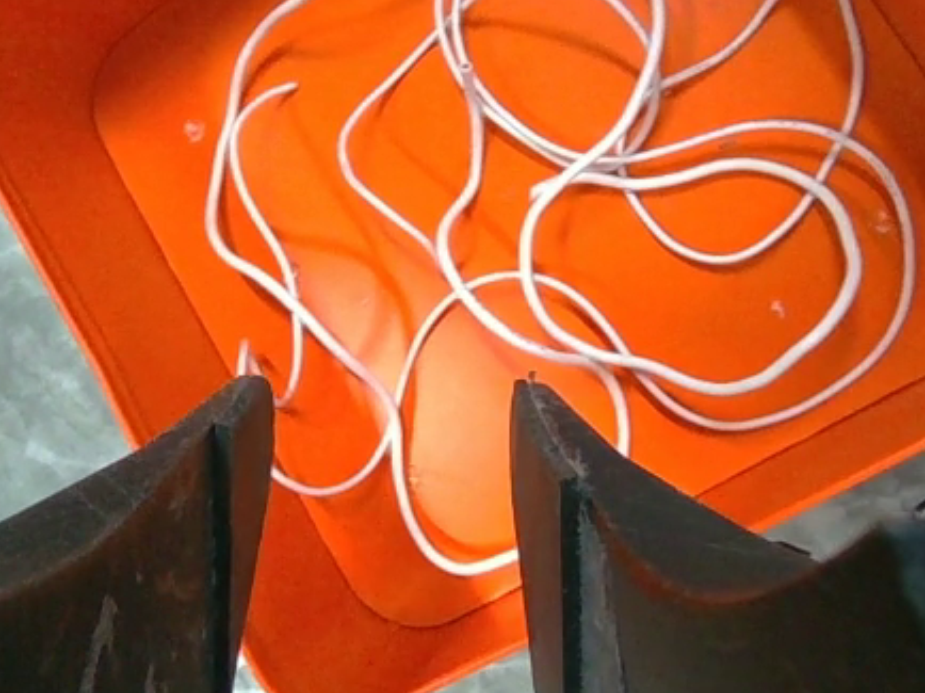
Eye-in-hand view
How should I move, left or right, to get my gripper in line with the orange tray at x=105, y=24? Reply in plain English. My answer: left.
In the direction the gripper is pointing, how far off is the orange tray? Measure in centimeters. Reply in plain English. That'd be 13.1 centimetres.
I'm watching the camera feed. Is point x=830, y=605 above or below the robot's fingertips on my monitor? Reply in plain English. In the picture, point x=830, y=605 is below the robot's fingertips.
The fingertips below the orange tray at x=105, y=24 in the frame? Yes.
